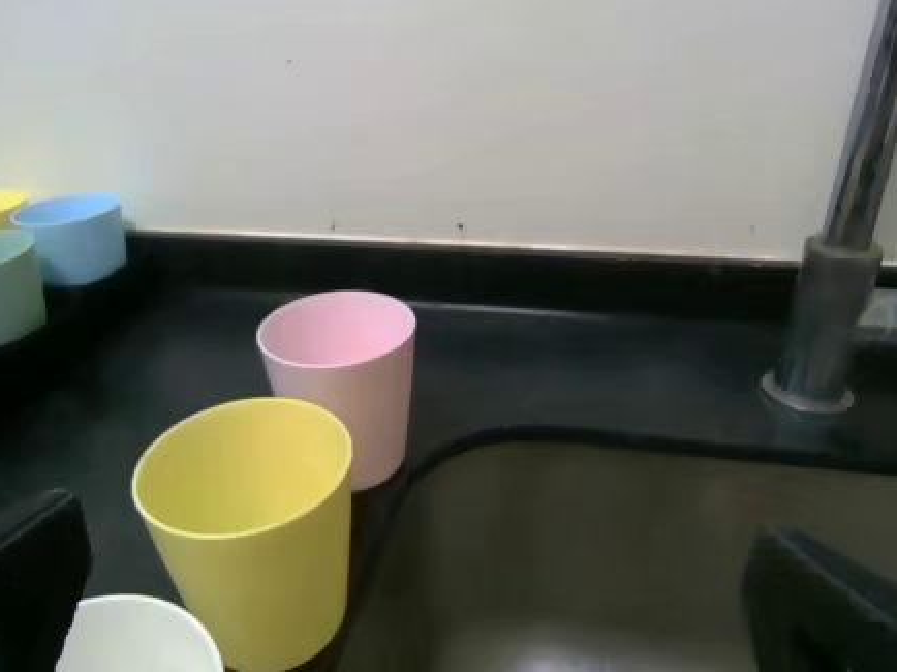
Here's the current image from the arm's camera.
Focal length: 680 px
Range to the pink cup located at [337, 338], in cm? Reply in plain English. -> The distance between the camera and the pink cup located at [337, 338] comes out to 35.8 centimeters.
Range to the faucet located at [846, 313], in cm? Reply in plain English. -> The distance between the camera and the faucet located at [846, 313] comes out to 35.4 centimeters.
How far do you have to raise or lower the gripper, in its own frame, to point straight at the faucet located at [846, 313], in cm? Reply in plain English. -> The up/down offset of the faucet located at [846, 313] from the tool axis, in the gripper's frame, is 9.4 centimeters down.
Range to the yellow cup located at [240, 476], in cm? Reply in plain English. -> The distance between the camera and the yellow cup located at [240, 476] comes out to 27.8 centimeters.
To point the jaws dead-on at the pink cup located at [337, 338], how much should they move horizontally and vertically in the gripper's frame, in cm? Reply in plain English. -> To center the pink cup located at [337, 338] on the tool axis, the gripper moves 4.5 centimeters left and 10.8 centimeters down.
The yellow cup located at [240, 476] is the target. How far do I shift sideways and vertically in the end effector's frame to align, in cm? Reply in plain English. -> The sideways and vertical offset from the gripper's axis to the yellow cup located at [240, 476] is 7.4 centimeters left and 11.7 centimeters down.
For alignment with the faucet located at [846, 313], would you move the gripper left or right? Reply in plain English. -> The side of the gripper that the faucet located at [846, 313] is on is the right.
